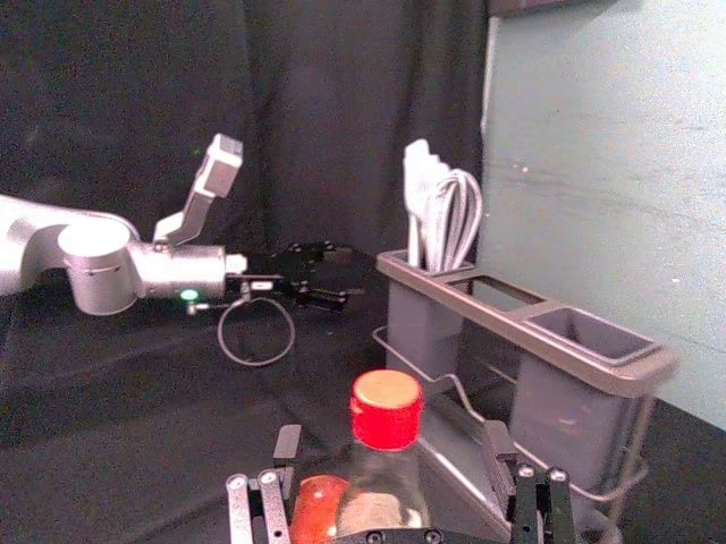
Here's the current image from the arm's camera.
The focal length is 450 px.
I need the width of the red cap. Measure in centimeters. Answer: 3.0
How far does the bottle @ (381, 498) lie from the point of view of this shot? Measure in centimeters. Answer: 18.5
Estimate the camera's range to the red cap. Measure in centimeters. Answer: 18.5
